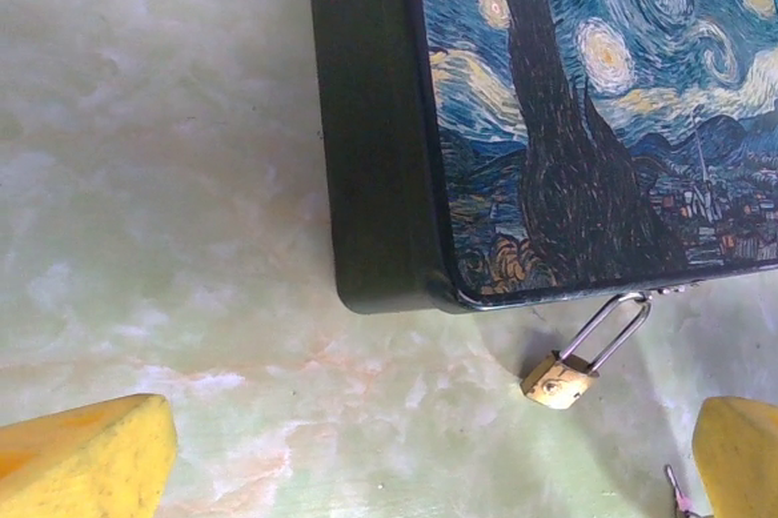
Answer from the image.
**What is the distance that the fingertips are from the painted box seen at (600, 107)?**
The painted box seen at (600, 107) is 5.5 in away.

